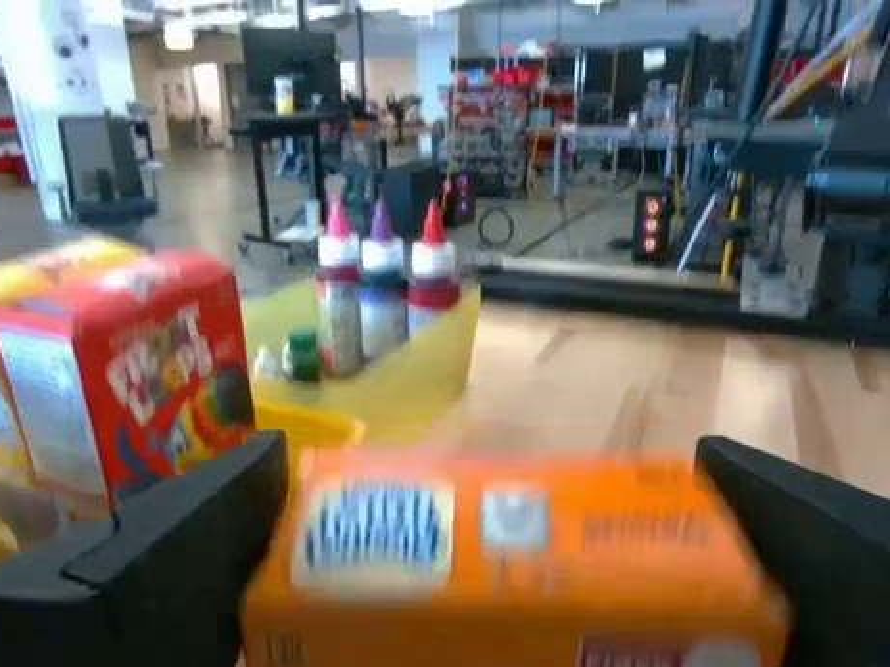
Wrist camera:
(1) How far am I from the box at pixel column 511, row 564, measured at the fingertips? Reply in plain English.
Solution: The box at pixel column 511, row 564 is located 2.9 centimetres from the end effector's fingertips.
